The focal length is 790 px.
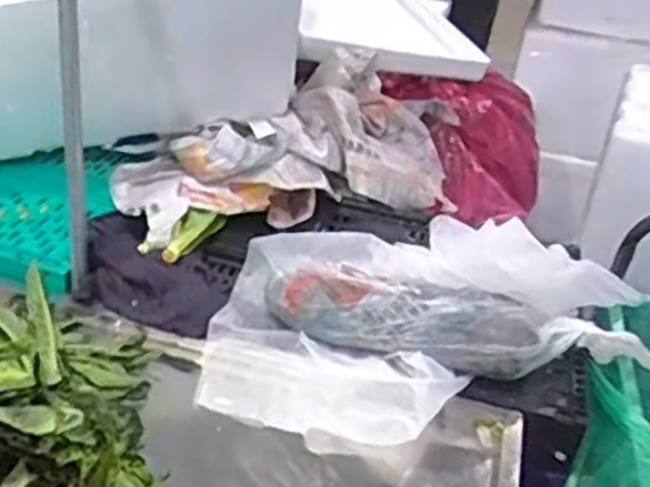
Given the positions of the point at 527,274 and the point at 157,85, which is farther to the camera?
the point at 157,85

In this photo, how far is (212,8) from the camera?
39.28 inches

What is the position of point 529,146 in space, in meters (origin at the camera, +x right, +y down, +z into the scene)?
(0.425, -0.202, 1.674)

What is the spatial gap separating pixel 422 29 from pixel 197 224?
96.6 cm

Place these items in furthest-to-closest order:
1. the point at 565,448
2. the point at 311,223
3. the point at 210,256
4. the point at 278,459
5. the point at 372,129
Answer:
the point at 372,129 → the point at 311,223 → the point at 210,256 → the point at 565,448 → the point at 278,459

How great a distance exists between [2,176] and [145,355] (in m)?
0.396

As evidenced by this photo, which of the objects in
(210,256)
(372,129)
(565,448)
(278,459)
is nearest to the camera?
(278,459)

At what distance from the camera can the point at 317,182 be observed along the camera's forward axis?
3.843 feet

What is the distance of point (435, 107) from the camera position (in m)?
1.393

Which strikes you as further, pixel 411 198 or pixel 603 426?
pixel 411 198

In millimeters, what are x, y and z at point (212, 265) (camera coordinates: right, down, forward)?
(-151, 30, 1064)

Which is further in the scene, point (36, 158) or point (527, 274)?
point (36, 158)

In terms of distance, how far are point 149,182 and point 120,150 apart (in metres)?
0.111

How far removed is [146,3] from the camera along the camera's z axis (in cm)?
96.8

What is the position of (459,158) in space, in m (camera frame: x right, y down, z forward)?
(0.235, -0.150, 1.404)

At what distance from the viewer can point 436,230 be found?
109.1cm

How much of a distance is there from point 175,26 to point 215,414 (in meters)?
0.496

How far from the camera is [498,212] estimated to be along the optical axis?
1434 mm

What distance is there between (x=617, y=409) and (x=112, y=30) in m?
0.745

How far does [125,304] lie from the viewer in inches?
36.88

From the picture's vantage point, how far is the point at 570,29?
2.218 m

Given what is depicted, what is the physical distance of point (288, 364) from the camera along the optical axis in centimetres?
89.0

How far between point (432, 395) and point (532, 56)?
176.8 cm
